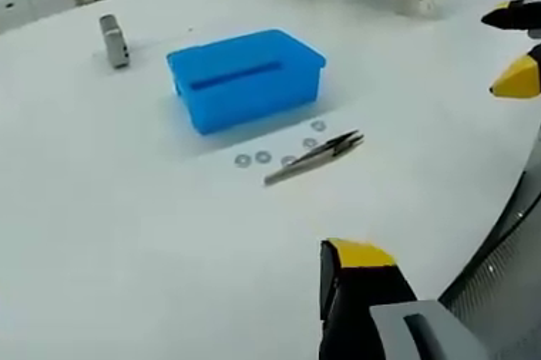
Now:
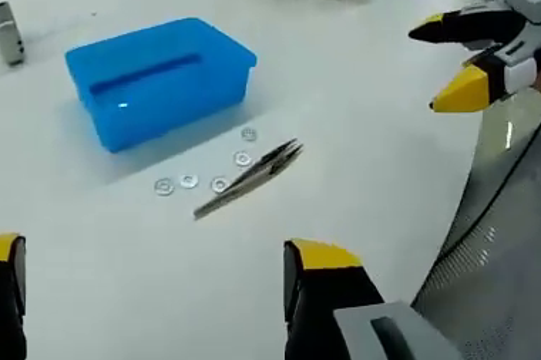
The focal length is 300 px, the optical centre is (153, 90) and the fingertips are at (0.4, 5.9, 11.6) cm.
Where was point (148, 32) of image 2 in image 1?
[237, 40]
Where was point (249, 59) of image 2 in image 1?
[319, 61]
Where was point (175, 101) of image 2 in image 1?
[257, 92]
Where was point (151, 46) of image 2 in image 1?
[240, 53]
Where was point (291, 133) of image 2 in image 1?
[354, 125]
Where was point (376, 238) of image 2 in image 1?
[425, 224]
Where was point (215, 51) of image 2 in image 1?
[293, 57]
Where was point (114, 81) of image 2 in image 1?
[209, 81]
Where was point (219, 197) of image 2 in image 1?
[286, 170]
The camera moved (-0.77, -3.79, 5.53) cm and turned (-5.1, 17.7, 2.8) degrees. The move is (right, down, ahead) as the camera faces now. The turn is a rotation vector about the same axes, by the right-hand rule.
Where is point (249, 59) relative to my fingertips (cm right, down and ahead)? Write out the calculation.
In image 1: (319, 61)
Lens distortion: too large to triangulate
Depth by eye ≈ 29.0 cm
Right of the camera ≈ 9.7 cm
Down from the camera ≈ -3.2 cm
From the fingertips = (right, down, depth) - fingertips = (9.7, -3.2, 29.0) - (0.4, 5.9, 11.6) = (9.3, -9.1, 17.4) cm
Between the fingers? no
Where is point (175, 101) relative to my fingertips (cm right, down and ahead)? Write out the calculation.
In image 1: (257, 92)
Lens distortion: small
Without the rotation = (257, 92) rotated by (5.1, -17.7, -2.8) degrees = (160, 63)
Shift in y = 63 - 101 = -38 px
Pixels from centre = 63 - 90 = -27 px
Depth = (focal length * move down - pixels from centre * move ahead) / shift = (300 * (-3.79) - (-27) * 5.53) / (-38) = (-1137 - (-149.31)) / (-38) = -987.69 / (-38) = 26.0 cm
Right of the camera = (x - centre x) * depth / focal length = (175 - 153) * 26.0 / 300 = 1.9 cm
Down from the camera = (y - centre y) * depth / focal length = (101 - 90) * 26.0 / 300 = 1.0 cm
From the fingertips = (right, down, depth) - fingertips = (1.9, 1.0, 26.0) - (0.4, 5.9, 11.6) = (1.5, -4.9, 14.4) cm
Between the fingers? no
